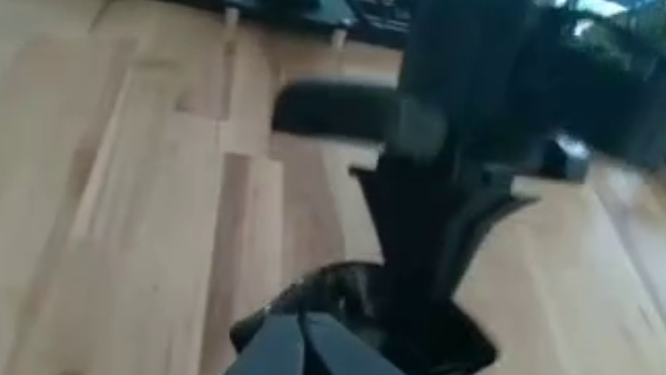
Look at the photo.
- point column 576, row 318 observed depth (mm): 468
- more distant of point column 540, row 98 / point column 549, row 326: point column 549, row 326
- point column 476, row 212 observed depth (mm): 285
- point column 516, row 351 depth value (mm): 427
